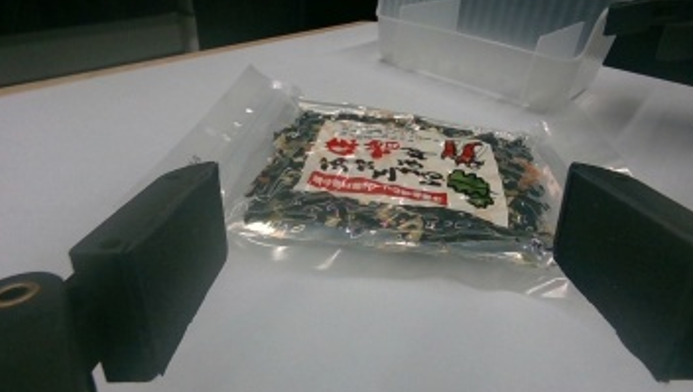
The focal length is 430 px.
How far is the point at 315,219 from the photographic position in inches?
8.51

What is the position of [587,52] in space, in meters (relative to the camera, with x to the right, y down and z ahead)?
(0.207, -0.124, 0.357)

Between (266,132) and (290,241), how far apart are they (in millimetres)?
108

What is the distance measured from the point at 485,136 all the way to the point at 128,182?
241mm

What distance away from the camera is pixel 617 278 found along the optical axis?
0.081 m

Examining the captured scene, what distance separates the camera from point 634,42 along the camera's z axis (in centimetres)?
54.1

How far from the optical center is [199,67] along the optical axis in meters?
0.436

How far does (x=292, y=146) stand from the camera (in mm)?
275

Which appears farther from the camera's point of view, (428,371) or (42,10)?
(42,10)

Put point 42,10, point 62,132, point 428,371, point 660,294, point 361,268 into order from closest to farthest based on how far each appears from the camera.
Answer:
point 660,294, point 428,371, point 361,268, point 62,132, point 42,10

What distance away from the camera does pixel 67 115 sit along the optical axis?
0.332m

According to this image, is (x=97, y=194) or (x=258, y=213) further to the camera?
(x=97, y=194)

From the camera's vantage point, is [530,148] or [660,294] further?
[530,148]

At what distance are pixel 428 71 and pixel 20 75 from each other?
1486 millimetres

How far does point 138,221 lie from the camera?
73 mm

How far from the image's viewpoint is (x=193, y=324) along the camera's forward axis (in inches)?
6.97

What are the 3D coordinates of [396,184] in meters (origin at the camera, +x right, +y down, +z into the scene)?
(0.029, -0.007, 0.243)

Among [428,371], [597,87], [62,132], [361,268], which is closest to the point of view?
[428,371]

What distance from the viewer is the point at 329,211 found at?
0.721 ft

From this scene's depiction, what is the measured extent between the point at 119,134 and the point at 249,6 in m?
2.101

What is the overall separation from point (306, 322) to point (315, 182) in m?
0.083

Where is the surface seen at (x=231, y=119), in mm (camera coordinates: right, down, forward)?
(-83, -56, 314)

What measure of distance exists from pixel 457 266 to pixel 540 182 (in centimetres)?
9.9
